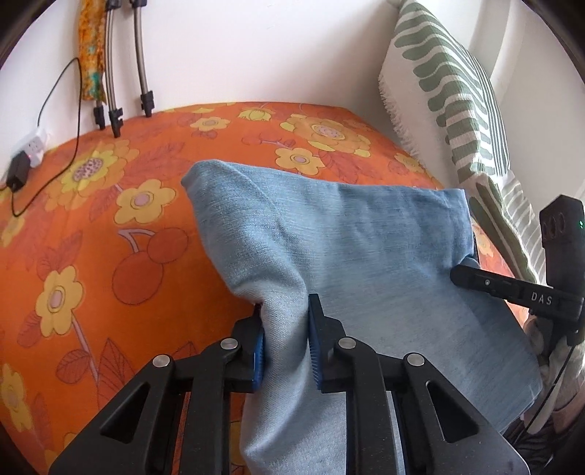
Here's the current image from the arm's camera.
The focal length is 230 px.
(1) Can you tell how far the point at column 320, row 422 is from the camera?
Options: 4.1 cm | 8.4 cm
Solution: 8.4 cm
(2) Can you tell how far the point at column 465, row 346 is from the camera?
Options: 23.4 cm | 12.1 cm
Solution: 12.1 cm
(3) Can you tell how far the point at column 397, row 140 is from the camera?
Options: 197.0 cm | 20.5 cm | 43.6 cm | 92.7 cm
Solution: 43.6 cm
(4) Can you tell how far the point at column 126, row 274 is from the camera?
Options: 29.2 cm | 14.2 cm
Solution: 14.2 cm
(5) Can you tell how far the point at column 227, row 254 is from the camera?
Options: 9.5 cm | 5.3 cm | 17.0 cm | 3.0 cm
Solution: 9.5 cm
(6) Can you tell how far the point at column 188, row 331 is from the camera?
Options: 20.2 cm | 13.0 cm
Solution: 13.0 cm
